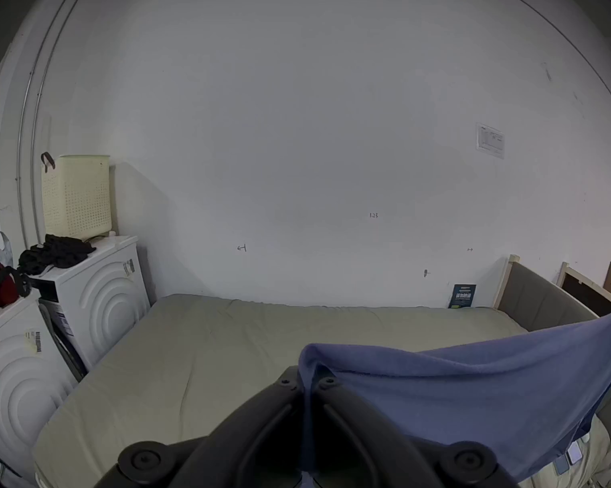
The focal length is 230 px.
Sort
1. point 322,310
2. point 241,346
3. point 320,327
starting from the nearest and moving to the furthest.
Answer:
point 241,346 → point 320,327 → point 322,310

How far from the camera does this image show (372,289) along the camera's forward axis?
3.810 ft

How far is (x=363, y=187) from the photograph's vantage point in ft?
3.404

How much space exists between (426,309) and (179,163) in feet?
5.040

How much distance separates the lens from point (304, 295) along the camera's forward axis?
1.186 metres

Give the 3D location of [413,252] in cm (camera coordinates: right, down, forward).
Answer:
(55.9, 3.5, 110.3)

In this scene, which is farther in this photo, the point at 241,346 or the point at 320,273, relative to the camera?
the point at 320,273

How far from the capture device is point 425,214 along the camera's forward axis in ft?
3.451

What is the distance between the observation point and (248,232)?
111.6cm

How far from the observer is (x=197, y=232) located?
1127 millimetres

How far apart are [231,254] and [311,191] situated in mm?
520

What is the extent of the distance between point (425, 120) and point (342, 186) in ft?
1.827

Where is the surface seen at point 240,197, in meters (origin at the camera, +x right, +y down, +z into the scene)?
(-0.314, -0.231, 1.074)

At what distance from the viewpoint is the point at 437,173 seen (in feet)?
3.268

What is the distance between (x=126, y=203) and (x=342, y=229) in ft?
4.193

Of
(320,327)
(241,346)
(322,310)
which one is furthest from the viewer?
(322,310)

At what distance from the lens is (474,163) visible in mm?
964

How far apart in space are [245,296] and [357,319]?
61.2 centimetres

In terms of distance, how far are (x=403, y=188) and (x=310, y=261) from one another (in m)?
0.589

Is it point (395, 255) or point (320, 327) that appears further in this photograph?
point (395, 255)

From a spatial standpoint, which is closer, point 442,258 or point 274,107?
point 274,107

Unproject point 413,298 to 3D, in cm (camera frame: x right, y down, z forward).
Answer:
(61.4, 29.7, 116.8)

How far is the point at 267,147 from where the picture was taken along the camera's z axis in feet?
3.310
